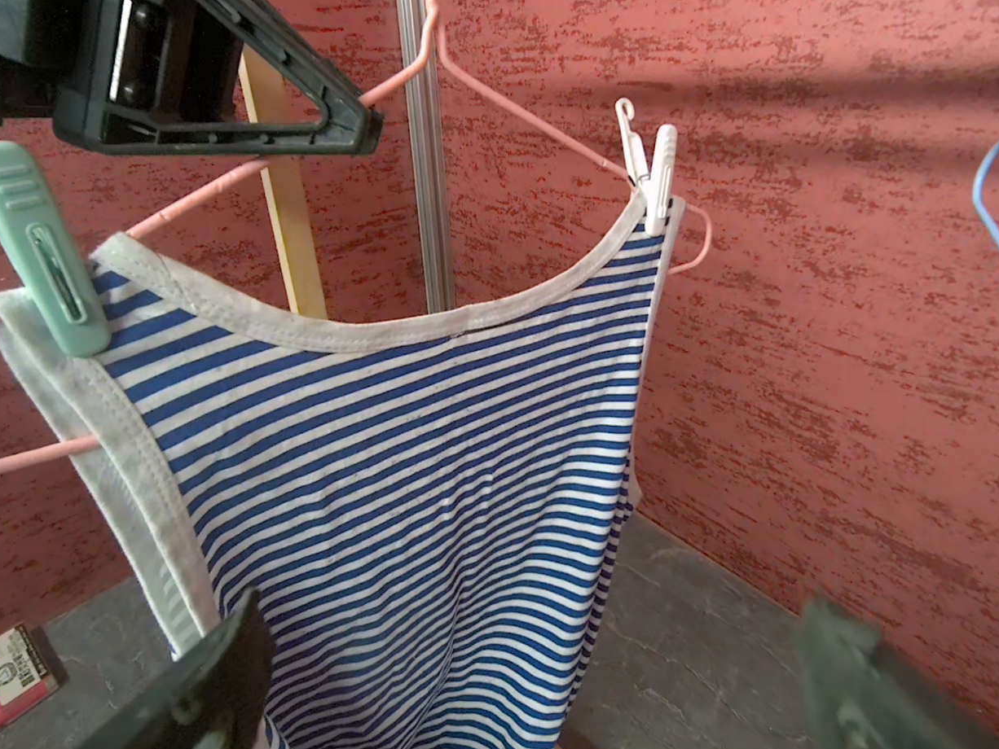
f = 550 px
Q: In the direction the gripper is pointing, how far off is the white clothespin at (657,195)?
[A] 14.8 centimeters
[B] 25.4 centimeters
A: B
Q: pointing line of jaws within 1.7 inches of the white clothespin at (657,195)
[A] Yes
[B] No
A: B
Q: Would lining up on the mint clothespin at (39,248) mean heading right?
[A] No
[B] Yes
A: A
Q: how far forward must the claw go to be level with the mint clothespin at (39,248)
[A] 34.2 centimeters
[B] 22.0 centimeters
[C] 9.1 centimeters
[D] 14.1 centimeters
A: C
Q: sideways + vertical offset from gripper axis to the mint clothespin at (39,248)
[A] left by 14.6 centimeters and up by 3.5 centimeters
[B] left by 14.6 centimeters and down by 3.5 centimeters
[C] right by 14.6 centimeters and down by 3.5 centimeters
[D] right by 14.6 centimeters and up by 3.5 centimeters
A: A
